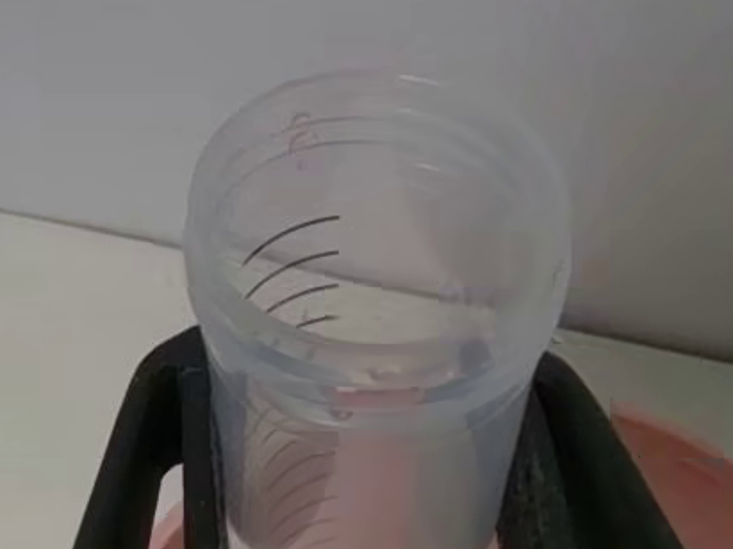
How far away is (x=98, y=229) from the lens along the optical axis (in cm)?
30.0

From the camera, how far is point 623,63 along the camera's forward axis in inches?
9.13

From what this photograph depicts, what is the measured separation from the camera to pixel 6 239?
295mm

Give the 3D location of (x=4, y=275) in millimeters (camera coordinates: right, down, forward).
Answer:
(-93, 0, 289)

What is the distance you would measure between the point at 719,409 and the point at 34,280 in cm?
17.9

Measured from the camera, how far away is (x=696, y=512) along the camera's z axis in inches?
8.55

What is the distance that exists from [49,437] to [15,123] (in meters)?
0.074

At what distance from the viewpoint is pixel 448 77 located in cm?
24.0

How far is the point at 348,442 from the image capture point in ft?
0.338

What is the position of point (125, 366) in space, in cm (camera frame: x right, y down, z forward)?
(-6.0, 2.3, 28.0)

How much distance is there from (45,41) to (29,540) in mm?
110

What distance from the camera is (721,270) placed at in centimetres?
28.2

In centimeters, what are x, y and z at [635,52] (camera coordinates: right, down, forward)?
(5.0, -4.1, 23.0)

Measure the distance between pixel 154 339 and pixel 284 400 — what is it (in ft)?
0.623

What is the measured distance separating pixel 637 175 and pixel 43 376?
0.477ft

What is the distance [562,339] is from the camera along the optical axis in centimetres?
30.9

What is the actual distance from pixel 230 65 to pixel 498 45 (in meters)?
0.055

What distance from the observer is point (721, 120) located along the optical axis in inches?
9.53
